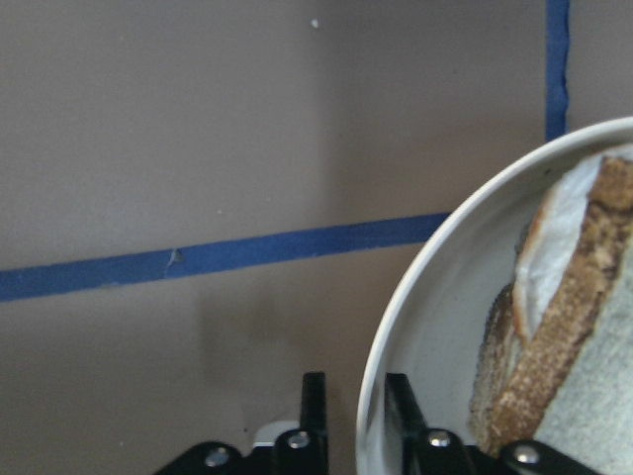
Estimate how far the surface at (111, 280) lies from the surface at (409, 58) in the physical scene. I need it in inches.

That's roughly 4.8 in.

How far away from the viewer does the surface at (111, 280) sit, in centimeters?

Close to 14.8 cm.

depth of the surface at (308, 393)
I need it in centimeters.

Roughly 14.3 cm from the viewpoint.

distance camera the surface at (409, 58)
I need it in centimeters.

Roughly 15.2 cm.

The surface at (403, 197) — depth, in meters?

I'd say 0.160 m.

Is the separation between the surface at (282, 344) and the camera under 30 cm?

Yes

